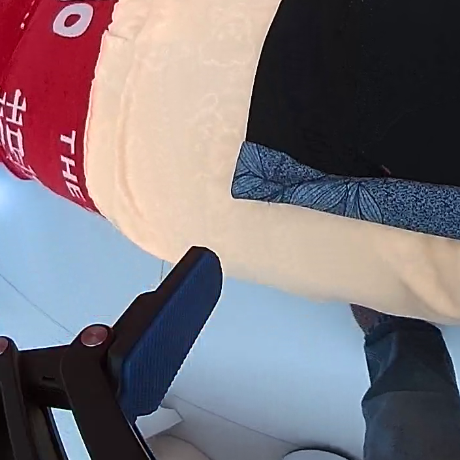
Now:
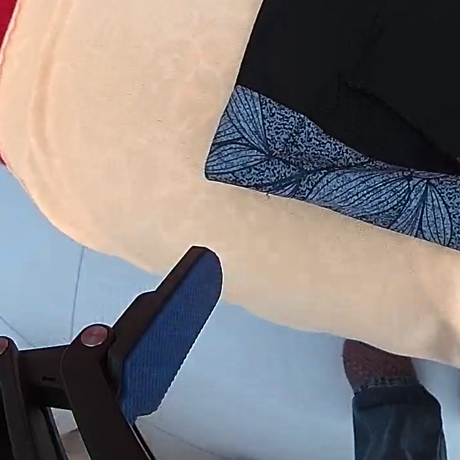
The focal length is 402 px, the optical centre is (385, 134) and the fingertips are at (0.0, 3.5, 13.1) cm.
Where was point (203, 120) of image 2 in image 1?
[230, 163]
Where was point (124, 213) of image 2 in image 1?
[186, 230]
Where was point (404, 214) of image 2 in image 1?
[348, 205]
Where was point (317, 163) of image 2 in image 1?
[293, 180]
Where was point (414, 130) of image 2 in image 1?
[353, 152]
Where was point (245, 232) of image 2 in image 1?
[261, 230]
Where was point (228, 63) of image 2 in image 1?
[240, 125]
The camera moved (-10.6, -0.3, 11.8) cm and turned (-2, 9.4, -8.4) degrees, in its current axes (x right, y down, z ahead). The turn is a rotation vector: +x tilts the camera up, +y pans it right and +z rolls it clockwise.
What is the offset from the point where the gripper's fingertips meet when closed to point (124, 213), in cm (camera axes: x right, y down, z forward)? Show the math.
Same point in image 1: (186, 230)
Lens distortion: too large to triangulate
Depth ~ 25.0 cm
Right of the camera ~ -19.5 cm
Down from the camera ~ 5.9 cm
From the fingertips = (right, down, depth) - fingertips = (-19.5, 5.9, 25.0) - (0.0, 3.5, 13.1) = (-19.5, 2.4, 11.9) cm
Between the fingers? no
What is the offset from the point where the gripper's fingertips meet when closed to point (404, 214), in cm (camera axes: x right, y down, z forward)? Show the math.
Same point in image 1: (348, 205)
Lens distortion: small
Without the rotation = (348, 205) rotated by (2, -9.4, 8.4) degrees = (271, 181)
Parallax in x = 271 - 404 = -133 px
Pixels from centre = 271 - 385 = -114 px
Depth = (focal length * move right - pixels from centre * move ahead) / parallax = (402 * (-10.6) - (-114) * 11.8) / (-133) = (-4261.2 - (-1345.2)) / (-133) = -2916 / (-133) = 21.9 cm
Right of the camera = (x - centre x) * depth / focal length = (404 - 385) * 21.9 / 402 = 1.0 cm
Down from the camera = (y - centre y) * depth / focal length = (214 - 134) * 21.9 / 402 = 4.4 cm
From the fingertips = (right, down, depth) - fingertips = (1.0, 4.4, 21.9) - (0.0, 3.5, 13.1) = (1.0, 0.9, 8.8) cm
Between the fingers? no
